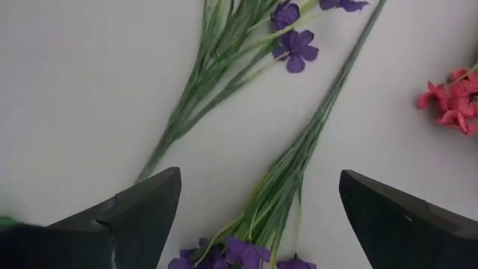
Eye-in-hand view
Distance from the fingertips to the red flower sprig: 19.0cm.
